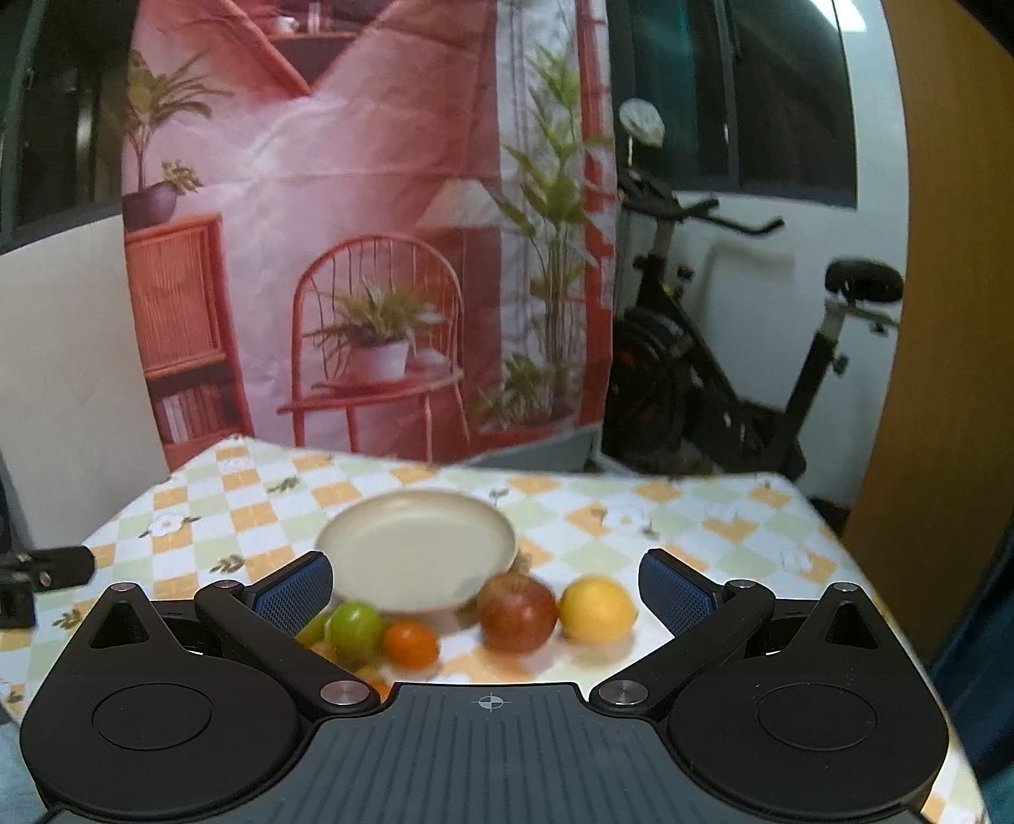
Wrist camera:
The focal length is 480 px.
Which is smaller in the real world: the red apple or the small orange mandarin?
small orange mandarin
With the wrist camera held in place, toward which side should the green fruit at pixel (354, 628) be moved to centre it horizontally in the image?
right
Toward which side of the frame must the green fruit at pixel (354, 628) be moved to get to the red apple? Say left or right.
right
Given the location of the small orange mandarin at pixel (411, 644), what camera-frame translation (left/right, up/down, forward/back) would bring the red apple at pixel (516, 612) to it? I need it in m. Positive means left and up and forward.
(+0.078, -0.028, +0.001)
